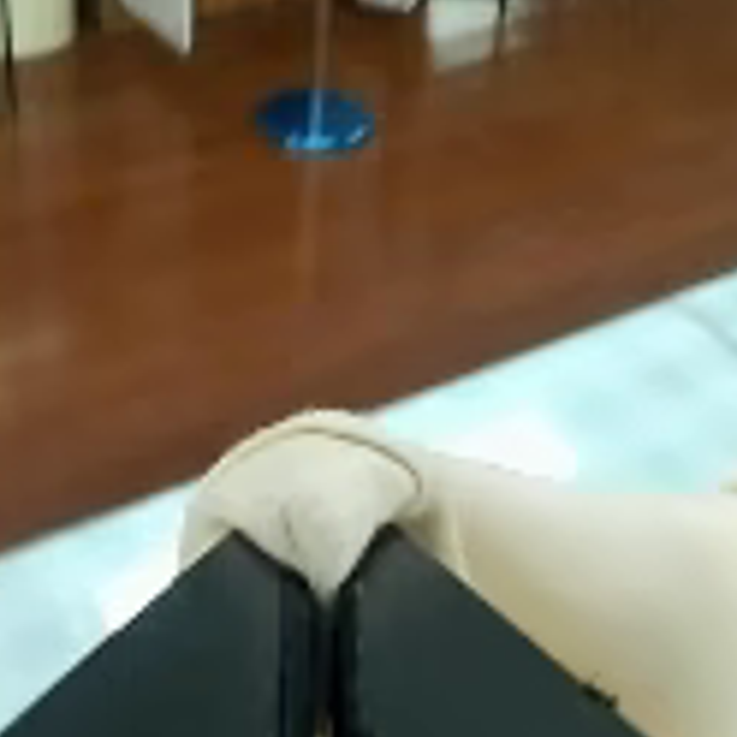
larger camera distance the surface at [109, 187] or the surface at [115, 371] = surface at [109, 187]
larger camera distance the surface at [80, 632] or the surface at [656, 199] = surface at [656, 199]
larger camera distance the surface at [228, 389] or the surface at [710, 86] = surface at [710, 86]
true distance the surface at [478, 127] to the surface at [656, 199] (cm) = 36
